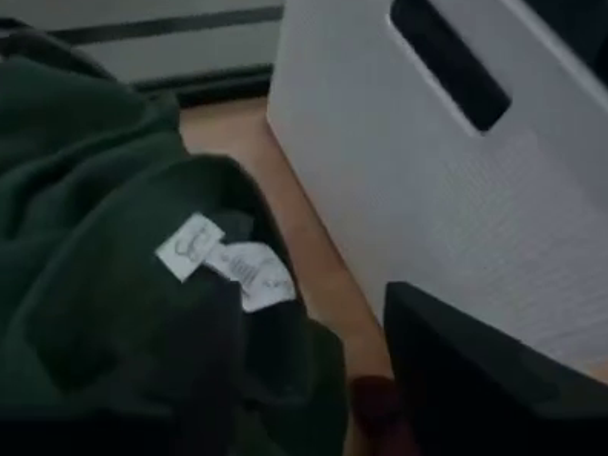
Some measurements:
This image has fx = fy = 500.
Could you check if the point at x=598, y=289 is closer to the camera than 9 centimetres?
No
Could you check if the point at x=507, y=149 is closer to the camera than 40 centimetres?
Yes
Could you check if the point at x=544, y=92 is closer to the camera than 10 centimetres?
No
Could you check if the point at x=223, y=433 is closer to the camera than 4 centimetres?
No
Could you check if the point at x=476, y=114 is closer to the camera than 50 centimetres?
Yes
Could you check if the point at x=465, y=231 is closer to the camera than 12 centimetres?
No
